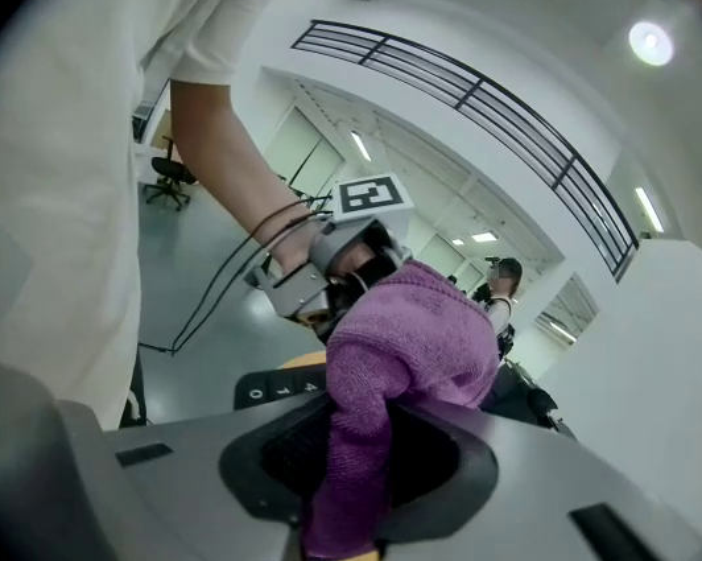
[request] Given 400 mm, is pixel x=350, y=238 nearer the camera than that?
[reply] Yes.
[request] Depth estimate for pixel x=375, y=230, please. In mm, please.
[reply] ~151 mm.
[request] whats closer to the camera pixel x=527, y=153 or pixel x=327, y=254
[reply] Pixel x=327, y=254.
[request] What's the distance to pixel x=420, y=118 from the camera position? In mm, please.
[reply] ~1904 mm.
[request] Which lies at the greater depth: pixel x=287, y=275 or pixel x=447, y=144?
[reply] Pixel x=447, y=144.
